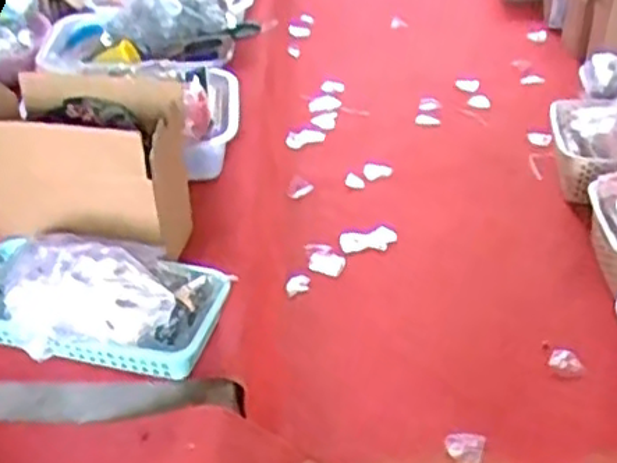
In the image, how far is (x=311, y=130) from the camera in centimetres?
152.5

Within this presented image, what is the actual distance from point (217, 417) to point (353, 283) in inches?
18.83

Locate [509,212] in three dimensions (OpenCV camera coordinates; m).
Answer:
(0.305, -0.029, 1.214)

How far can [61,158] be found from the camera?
2.806 feet

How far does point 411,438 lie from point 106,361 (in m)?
0.360

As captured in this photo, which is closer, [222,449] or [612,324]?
[222,449]

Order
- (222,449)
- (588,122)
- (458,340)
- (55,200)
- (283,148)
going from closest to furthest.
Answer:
(222,449)
(55,200)
(458,340)
(588,122)
(283,148)

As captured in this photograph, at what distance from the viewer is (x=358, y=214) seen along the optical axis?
4.339 feet

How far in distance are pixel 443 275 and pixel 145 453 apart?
0.561 m

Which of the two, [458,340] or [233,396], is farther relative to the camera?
[458,340]

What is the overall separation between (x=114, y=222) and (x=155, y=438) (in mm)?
260

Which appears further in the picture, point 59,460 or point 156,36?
point 156,36

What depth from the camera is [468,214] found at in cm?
124.0

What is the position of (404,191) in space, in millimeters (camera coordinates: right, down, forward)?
(159, -66, 1325)

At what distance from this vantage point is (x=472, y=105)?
5.374 feet

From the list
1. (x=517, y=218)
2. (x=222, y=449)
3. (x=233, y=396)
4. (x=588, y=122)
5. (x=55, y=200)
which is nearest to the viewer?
(x=222, y=449)

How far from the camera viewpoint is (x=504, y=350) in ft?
3.412

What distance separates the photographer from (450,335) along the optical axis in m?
1.052

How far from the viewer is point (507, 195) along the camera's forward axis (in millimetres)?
1263

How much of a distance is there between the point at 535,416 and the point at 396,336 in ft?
0.653

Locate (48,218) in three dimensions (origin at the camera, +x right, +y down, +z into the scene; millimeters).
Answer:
(-287, -15, 896)

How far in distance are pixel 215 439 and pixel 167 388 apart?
0.335 ft

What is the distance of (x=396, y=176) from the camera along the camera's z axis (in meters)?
1.396
